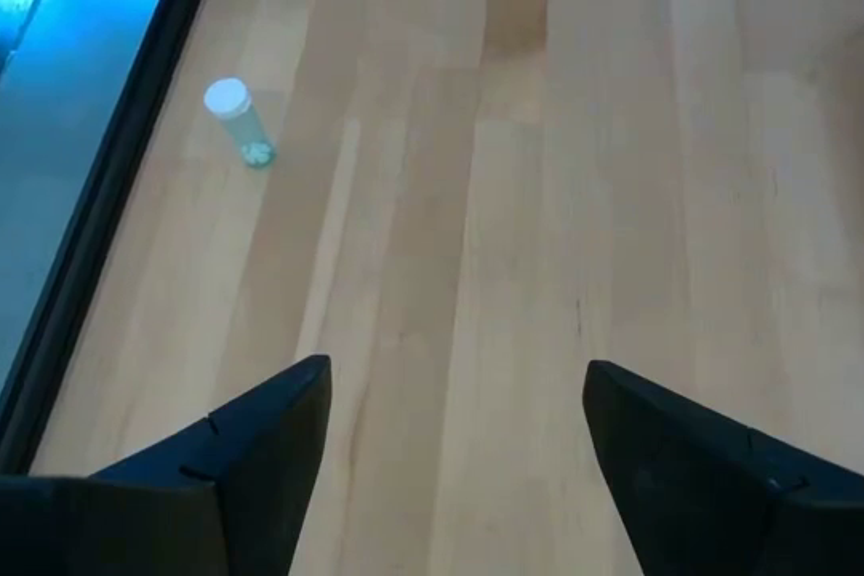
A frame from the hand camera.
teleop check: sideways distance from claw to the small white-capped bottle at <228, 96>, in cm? left: 12.5 centimetres
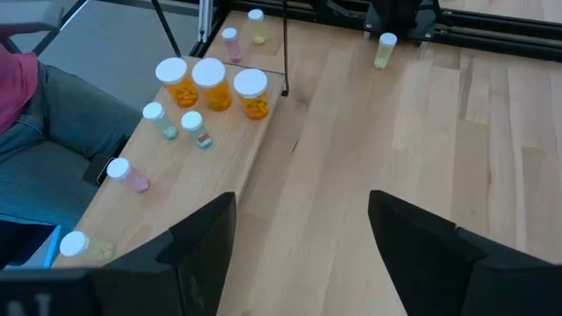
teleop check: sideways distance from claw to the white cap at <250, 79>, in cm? left: 5.3 centimetres
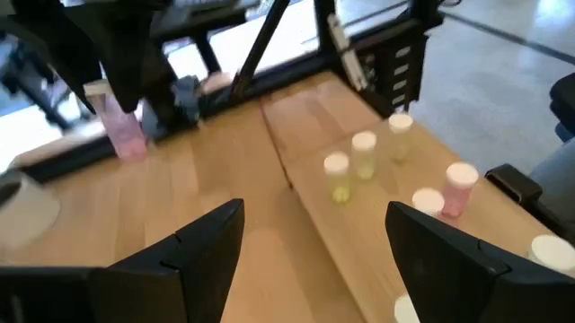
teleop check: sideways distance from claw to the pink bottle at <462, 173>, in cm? right: 14.9 centimetres
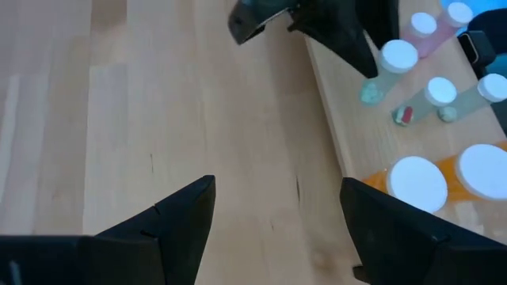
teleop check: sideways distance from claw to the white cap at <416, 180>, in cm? right: 11.4 centimetres
